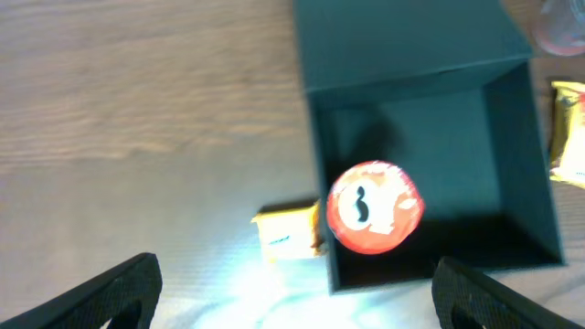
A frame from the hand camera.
fingertip distance (the yellow packet near 568,149):
33.9 centimetres
